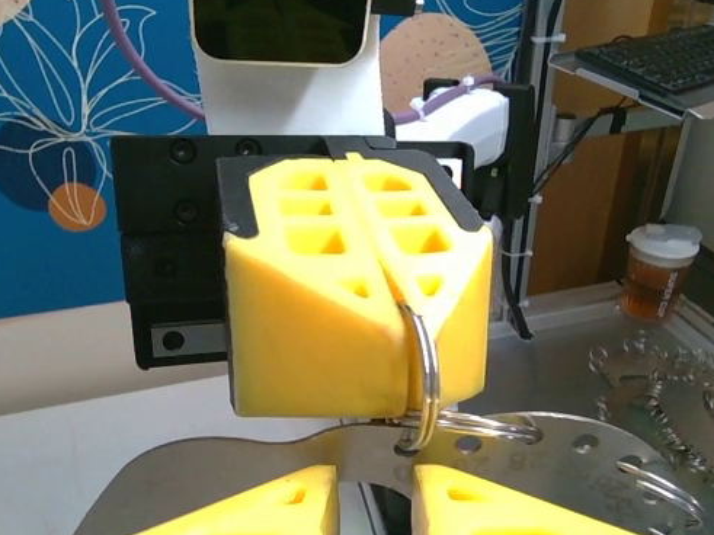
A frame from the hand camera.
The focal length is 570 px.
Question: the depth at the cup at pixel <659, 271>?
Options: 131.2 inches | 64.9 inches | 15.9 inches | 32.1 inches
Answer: 32.1 inches

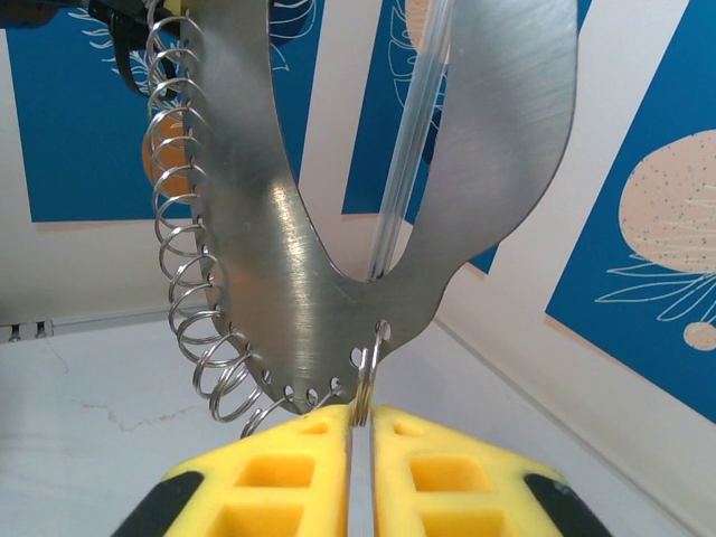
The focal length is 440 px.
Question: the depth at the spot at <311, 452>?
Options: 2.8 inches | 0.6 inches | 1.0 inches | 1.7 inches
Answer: 2.8 inches

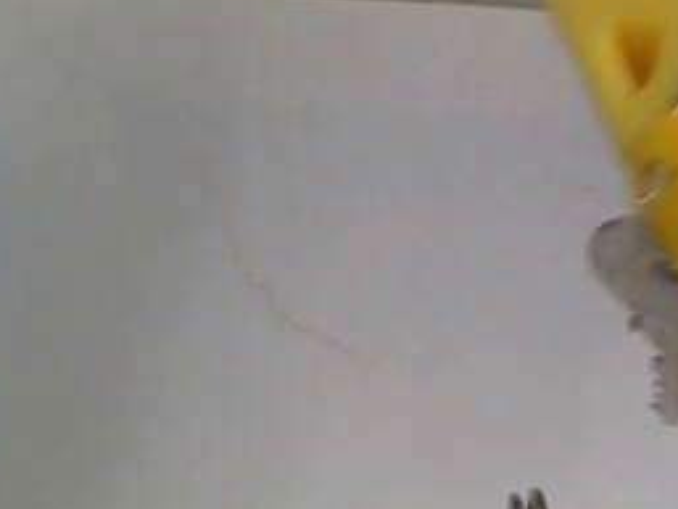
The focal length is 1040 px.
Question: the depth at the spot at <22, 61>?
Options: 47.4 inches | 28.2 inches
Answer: 28.2 inches

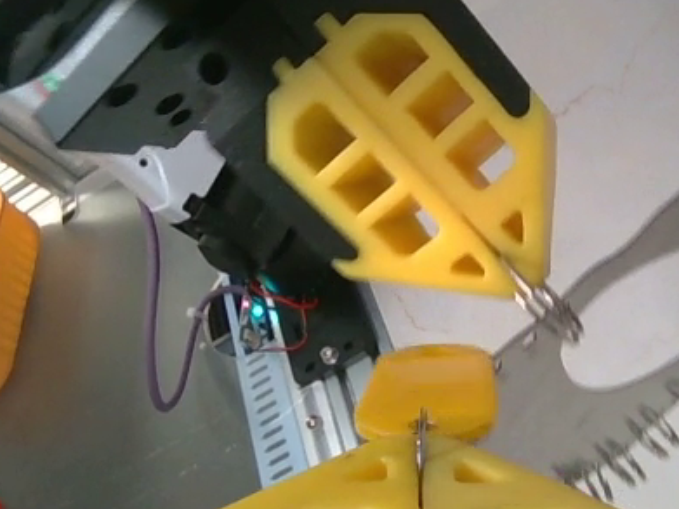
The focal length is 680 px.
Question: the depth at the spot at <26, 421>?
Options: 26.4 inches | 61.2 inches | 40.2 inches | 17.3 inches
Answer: 26.4 inches

